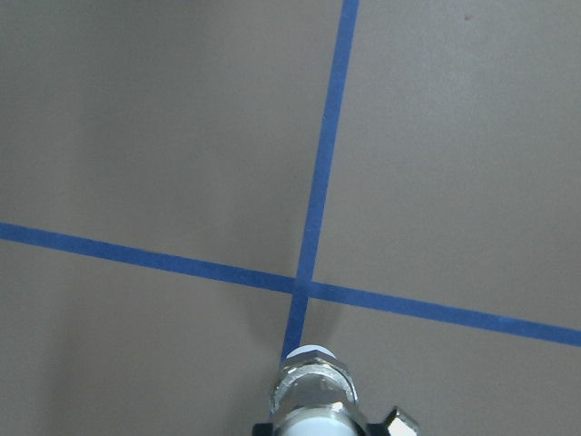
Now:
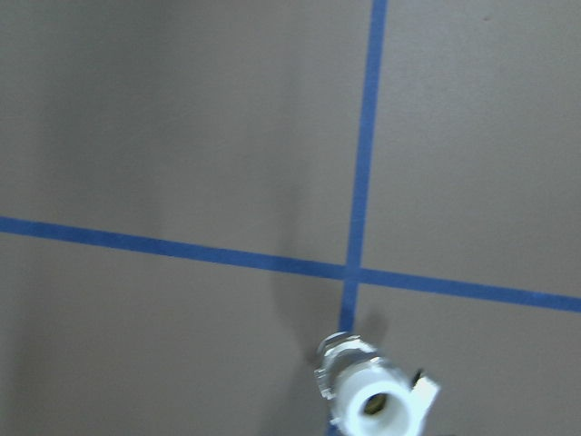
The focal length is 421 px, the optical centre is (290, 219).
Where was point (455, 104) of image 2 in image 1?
[390, 110]
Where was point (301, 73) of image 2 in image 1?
[222, 69]
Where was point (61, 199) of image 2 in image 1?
out of view
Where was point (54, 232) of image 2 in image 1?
out of view
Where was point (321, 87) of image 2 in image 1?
[243, 85]
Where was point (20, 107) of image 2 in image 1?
out of view
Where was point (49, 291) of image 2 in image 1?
out of view
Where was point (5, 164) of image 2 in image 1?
out of view
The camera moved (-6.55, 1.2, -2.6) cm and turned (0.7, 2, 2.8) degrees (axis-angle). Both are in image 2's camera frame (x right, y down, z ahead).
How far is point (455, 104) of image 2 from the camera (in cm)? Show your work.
In image 1: (390, 110)
Lens distortion: small
Corrected for the turn = (390, 110) rotated by (-0.7, -2, -2.8) degrees = (369, 112)
Disparity in x = 369 - 455 = -86 px
Pixels from centre = 369 - 290 = 79 px
Depth = (focal length × move right - pixels from centre × move ahead) / disparity = (421 × (-6.55) - 79 × (-2.6)) / (-86) = (-2757.55 - (-205.4)) / (-86) = -2552.15 / (-86) = 29.7 cm
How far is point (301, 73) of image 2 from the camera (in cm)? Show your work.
In image 1: (222, 69)
Lens distortion: small
Corrected for the turn = (222, 69) rotated by (-0.7, -2, -2.8) degrees = (200, 78)
Disparity in x = 200 - 301 = -101 px
Pixels from centre = 200 - 290 = -90 px
Depth = (focal length × move right - pixels from centre × move ahead) / disparity = (421 × (-6.55) - (-90) × (-2.6)) / (-101) = (-2757.55 - 234) / (-101) = -2991.55 / (-101) = 29.6 cm
